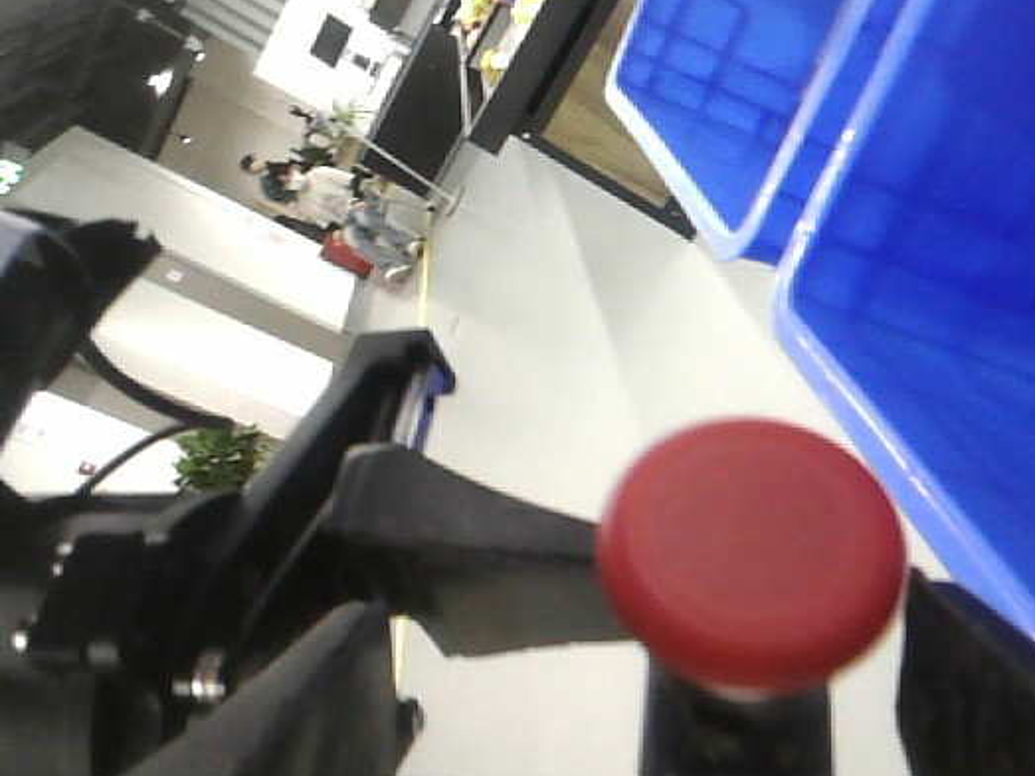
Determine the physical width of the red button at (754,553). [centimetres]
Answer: 3.6 cm
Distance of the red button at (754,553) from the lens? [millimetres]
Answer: 119 mm
